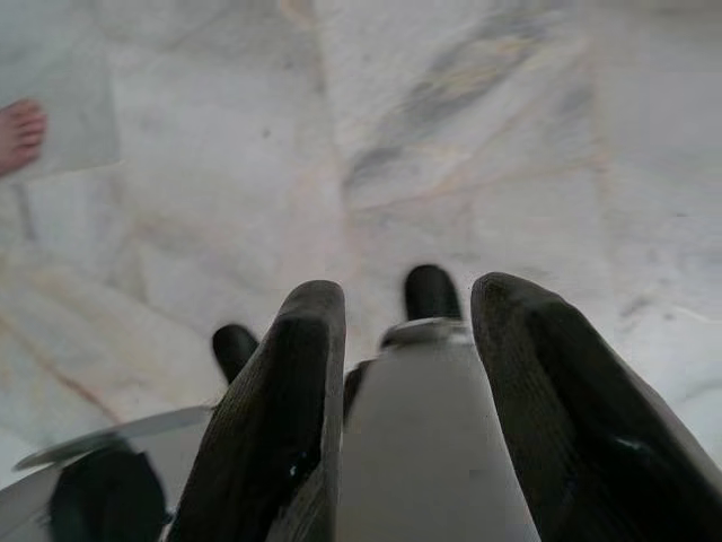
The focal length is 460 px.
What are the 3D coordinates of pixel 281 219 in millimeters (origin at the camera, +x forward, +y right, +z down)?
(651, -113, -64)

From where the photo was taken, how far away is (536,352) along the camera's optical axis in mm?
69

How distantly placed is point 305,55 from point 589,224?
17.31 inches

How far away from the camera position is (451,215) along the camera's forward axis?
609mm

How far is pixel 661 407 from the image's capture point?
0.197 ft

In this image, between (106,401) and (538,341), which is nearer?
(538,341)

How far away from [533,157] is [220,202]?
1.432 ft

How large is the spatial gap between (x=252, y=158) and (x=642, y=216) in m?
0.527

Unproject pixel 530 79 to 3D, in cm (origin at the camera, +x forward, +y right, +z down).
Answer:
(57.9, 21.7, -23.5)

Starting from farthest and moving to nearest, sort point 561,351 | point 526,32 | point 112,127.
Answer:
point 112,127 > point 526,32 > point 561,351

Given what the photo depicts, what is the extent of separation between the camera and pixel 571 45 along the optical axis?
0.570 metres

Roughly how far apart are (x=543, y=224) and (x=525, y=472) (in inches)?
22.32

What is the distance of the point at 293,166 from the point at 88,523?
0.468 m

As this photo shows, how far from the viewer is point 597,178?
22.81 inches

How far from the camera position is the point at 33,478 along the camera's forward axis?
31.4 centimetres

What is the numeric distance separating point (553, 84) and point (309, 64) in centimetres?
32.1

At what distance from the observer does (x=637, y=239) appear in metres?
0.581

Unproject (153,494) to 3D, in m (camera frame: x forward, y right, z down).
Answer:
(0.337, -0.153, 0.171)

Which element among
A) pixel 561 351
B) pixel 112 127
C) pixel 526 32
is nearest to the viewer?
pixel 561 351

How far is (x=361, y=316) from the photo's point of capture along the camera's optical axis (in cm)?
64.3

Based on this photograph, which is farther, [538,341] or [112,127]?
[112,127]

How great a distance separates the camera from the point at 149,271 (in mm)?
700
